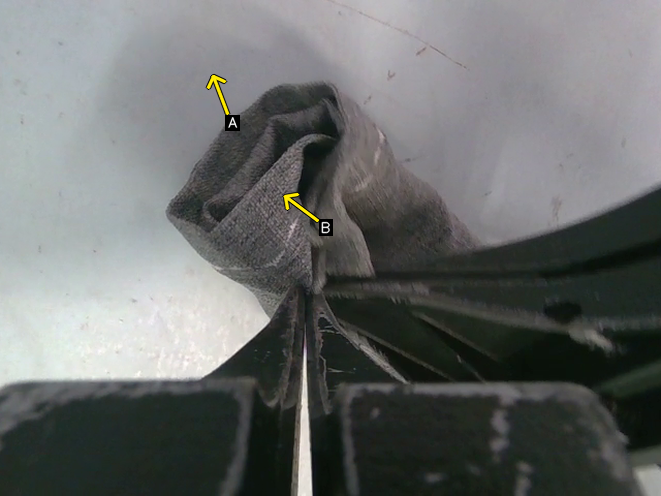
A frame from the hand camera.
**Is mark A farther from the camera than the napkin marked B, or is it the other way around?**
mark A

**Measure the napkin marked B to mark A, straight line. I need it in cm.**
5.6 cm

